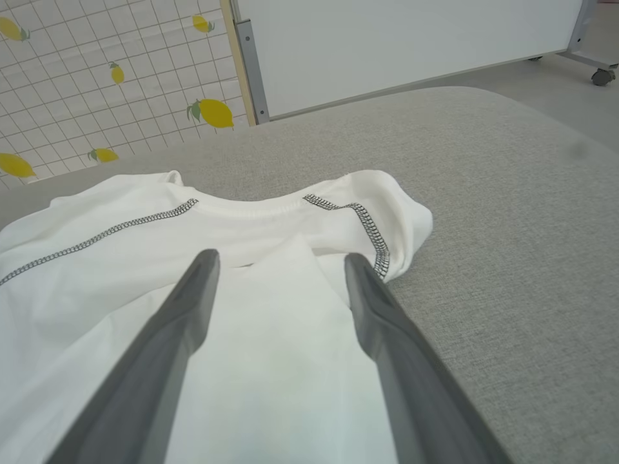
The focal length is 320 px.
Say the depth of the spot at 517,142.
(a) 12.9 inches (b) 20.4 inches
a
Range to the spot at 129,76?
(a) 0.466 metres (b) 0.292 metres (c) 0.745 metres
c
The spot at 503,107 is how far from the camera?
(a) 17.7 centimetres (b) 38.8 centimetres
b
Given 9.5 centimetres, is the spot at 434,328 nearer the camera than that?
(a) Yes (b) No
b
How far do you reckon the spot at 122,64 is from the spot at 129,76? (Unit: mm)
30 millimetres.
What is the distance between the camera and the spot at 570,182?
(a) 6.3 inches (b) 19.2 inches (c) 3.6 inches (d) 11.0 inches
d
